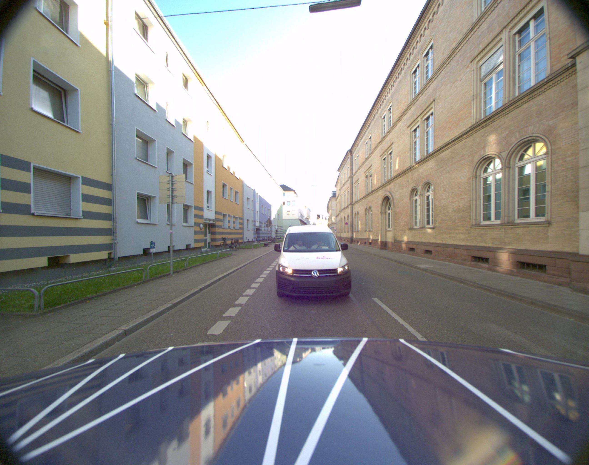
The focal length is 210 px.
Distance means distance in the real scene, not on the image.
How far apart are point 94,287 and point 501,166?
13639mm

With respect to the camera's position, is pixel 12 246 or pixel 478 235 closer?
pixel 12 246

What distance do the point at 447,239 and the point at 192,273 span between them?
12.0 m

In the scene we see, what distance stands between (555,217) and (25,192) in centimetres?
1429

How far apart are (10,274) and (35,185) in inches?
97.8

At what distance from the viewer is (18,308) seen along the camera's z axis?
4.15 metres

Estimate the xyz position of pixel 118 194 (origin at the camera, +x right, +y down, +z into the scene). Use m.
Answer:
(-6.94, -1.60, 8.12)

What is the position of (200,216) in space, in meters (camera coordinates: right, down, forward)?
(-6.59, -1.24, 14.36)

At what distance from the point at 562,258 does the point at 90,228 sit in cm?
1443

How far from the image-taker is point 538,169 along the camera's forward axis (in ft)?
21.7

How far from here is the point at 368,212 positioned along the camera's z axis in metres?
24.4

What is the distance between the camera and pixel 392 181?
1678 cm

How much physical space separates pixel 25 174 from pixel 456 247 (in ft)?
50.2

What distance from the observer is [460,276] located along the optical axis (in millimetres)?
7785

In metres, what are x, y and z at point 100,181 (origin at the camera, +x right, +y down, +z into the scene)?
(-6.98, -1.89, 7.38)

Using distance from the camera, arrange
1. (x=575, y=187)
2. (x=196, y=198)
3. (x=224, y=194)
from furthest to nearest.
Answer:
(x=224, y=194)
(x=196, y=198)
(x=575, y=187)

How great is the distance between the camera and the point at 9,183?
5006 mm

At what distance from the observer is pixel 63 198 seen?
6.47 meters

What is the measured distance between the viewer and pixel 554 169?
19.3ft

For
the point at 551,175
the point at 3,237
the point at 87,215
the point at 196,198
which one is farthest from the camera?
the point at 196,198

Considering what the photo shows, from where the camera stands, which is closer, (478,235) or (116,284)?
(116,284)

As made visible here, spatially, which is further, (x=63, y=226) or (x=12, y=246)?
(x=63, y=226)

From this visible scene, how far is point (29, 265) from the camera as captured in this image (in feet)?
17.7
